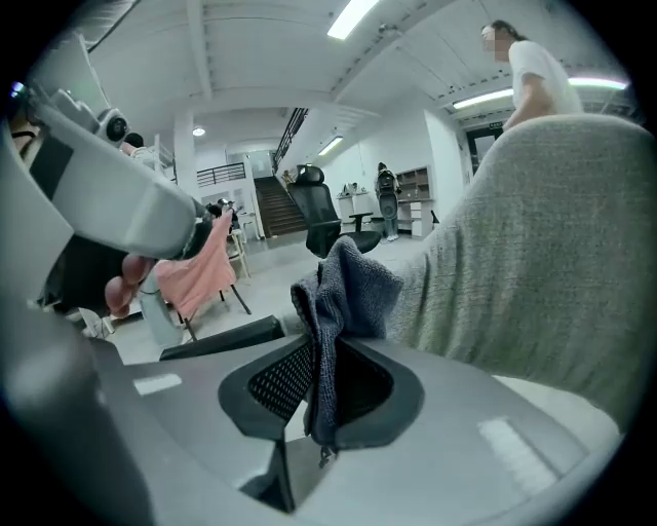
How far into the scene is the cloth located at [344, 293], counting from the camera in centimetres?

Looks like 10 cm.

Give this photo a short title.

Wrist view of a bright workspace

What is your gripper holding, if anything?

A dark grey-blue cloth

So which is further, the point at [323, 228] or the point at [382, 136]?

It's the point at [382, 136].

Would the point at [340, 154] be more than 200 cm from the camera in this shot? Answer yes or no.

yes

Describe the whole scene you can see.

My gripper is in the foreground with a dark grey-blue cloth between its jaws, next to a large grey-green fabric surface. Behind it is a bright, white-walled room with a black office chair, a pink cloth, a staircase and another robot arm at the left. One person in a white top is at the upper right, and another figure stands further back.

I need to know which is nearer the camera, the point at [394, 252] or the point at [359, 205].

I'd say the point at [394, 252].

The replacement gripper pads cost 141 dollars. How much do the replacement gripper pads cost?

141 dollars

